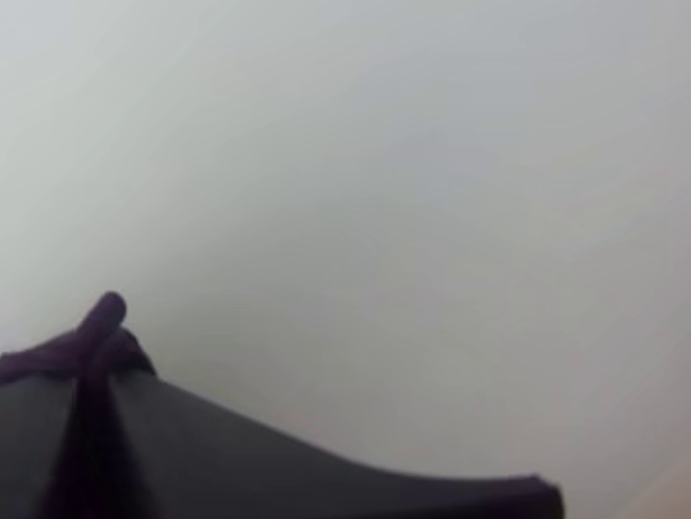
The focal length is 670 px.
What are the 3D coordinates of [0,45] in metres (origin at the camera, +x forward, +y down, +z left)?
(0.369, -0.138, 0.213)

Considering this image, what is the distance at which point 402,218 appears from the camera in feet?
1.82

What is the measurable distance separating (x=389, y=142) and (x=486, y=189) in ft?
0.36

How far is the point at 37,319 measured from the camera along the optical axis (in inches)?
19.18

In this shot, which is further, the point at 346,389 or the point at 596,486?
the point at 596,486

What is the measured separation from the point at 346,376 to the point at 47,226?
0.32 m

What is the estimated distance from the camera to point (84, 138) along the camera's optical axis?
1.389 ft

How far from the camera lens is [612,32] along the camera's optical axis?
0.53 metres

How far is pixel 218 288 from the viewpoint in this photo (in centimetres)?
52.9

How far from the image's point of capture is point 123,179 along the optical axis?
45.1 centimetres

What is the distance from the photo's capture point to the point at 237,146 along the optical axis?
18.43 inches

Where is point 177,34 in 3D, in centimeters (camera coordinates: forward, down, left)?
(40.9, -14.7, 10.4)

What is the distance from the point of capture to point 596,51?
21.09 inches

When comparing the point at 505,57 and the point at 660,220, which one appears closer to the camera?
the point at 505,57

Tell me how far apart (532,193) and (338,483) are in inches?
22.41

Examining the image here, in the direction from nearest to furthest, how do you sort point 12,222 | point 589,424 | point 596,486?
point 12,222 < point 589,424 < point 596,486

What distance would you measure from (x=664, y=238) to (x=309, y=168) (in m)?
0.45

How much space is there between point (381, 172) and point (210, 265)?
0.15m

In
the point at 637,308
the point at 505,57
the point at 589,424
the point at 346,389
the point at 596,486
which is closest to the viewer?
the point at 505,57

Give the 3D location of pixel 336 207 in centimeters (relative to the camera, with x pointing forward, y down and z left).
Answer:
(52.5, -4.0, 0.7)

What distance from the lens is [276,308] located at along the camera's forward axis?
1.841ft

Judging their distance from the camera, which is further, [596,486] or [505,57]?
[596,486]

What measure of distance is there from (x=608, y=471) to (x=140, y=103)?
931mm
